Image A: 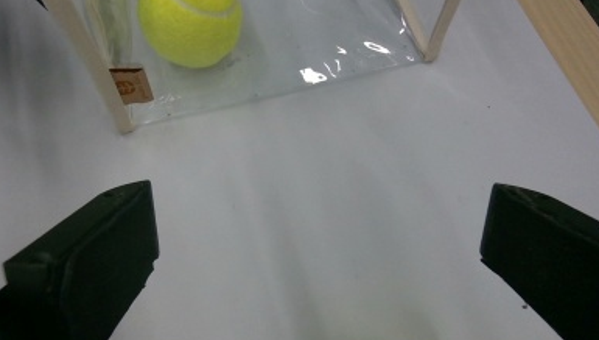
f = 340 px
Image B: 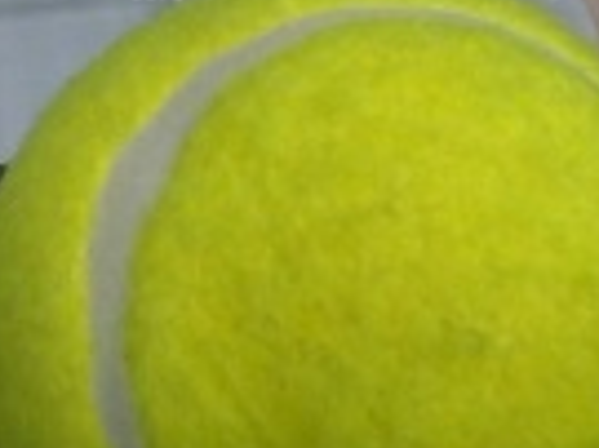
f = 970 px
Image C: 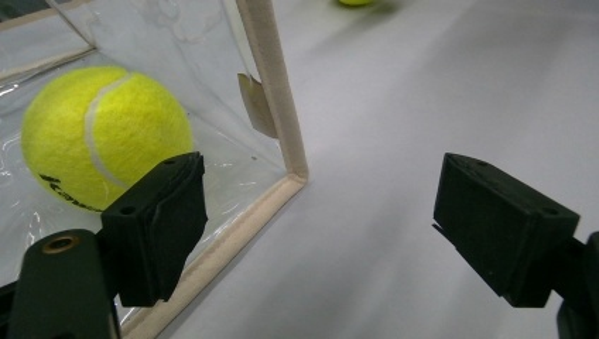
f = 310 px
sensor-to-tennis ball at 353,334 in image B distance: 6.3 centimetres
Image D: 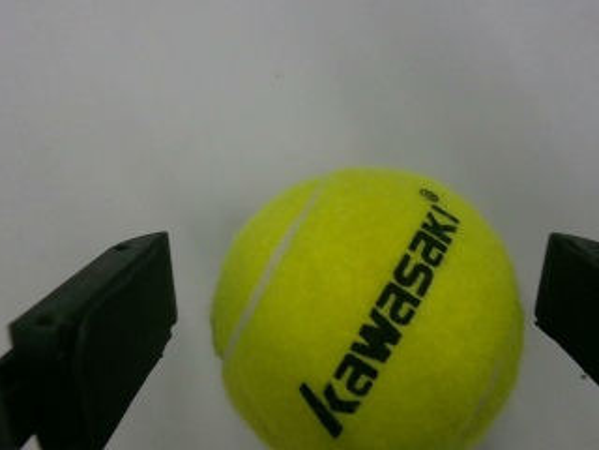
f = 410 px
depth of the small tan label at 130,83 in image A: 19.0 centimetres
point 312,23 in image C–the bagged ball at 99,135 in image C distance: 22.9 centimetres
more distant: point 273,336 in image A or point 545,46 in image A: Point 545,46 in image A
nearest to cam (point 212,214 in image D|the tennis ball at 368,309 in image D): The tennis ball at 368,309 in image D
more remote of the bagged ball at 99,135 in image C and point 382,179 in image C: Point 382,179 in image C
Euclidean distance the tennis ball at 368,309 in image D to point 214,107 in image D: 9.0 centimetres
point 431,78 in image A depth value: 27.9 centimetres
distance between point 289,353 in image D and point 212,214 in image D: 6.5 centimetres
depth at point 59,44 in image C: 28.5 centimetres
